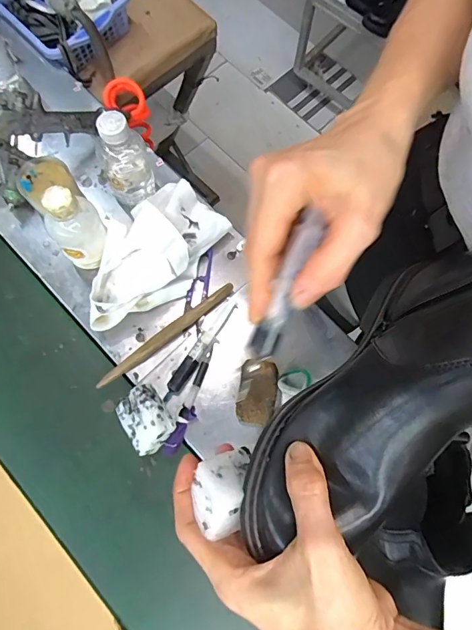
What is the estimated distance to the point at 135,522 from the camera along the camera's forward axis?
1.652 ft

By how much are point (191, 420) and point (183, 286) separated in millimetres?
162

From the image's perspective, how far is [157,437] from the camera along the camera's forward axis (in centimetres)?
45.5

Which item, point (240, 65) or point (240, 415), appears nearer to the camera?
point (240, 415)

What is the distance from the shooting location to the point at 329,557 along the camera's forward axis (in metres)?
0.205

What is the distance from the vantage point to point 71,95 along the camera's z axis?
23.94 inches

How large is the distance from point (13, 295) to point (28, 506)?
260mm

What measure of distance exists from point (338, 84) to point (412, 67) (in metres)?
1.571

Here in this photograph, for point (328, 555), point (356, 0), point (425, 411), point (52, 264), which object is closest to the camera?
point (328, 555)

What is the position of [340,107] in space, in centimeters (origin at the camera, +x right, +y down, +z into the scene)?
(40.1, -79.6, 155.2)

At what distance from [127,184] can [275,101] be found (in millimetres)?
1301

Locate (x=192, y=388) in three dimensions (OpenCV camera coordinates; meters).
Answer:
(-0.052, 0.086, 0.499)

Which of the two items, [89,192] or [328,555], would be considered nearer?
[328,555]

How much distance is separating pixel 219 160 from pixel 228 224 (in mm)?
1103

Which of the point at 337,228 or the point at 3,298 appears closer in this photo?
the point at 337,228

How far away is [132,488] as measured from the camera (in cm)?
50.9

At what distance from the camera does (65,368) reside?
1.754ft

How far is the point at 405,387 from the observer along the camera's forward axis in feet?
0.759

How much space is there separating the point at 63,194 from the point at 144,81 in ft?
1.377

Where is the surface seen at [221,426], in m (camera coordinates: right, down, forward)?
(-0.018, 0.131, 0.502)

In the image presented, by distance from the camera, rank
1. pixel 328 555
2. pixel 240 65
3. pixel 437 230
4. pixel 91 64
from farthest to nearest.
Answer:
pixel 240 65, pixel 91 64, pixel 437 230, pixel 328 555

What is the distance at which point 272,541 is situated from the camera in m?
0.234

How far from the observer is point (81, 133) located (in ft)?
1.837
